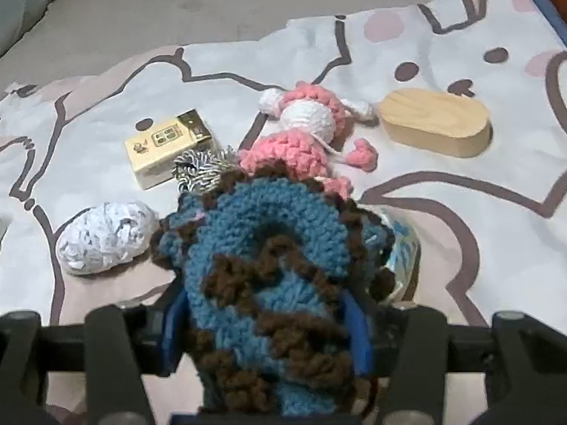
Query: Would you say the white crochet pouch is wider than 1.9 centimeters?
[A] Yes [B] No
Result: [A]
